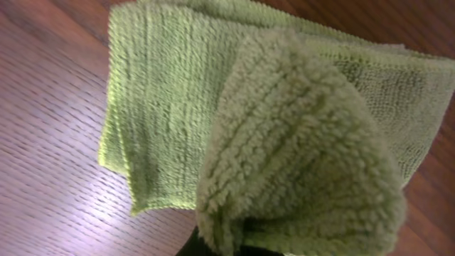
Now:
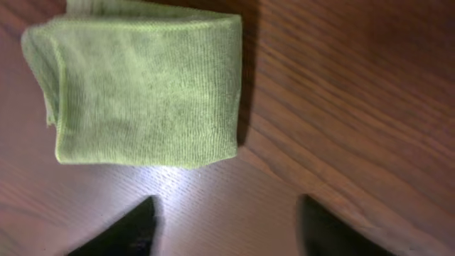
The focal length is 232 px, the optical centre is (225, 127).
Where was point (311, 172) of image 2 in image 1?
[415, 234]
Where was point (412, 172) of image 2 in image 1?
out of view
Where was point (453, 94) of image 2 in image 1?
out of view
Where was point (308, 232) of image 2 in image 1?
on the gripper
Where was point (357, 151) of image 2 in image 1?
out of view
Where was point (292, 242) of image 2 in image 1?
out of view
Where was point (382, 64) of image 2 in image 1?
out of view
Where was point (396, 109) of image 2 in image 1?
out of view
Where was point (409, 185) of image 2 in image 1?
out of view
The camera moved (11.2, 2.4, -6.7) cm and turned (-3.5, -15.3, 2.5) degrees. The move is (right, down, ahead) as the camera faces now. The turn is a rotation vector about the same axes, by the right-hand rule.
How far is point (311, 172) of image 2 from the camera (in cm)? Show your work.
Same point in image 1: (415, 234)
Lens distortion: small
Corrected for the turn = (415, 234) rotated by (3.5, 15.3, -2.5) degrees = (549, 237)
Parallax in x = 549 - 311 = 238 px
Pixels from centre = 549 - 225 = 324 px
Depth = (focal length · move right - pixels from centre · move ahead) / parallax = (232 · 11.2 - 324 · (-6.7)) / 238 = (2598.4 - (-2170.8)) / 238 = 4769.2 / 238 = 20.0 cm
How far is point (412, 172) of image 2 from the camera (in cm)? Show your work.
Same point in image 1: out of view, so can't triangulate
Depth ≈ 18.4 cm
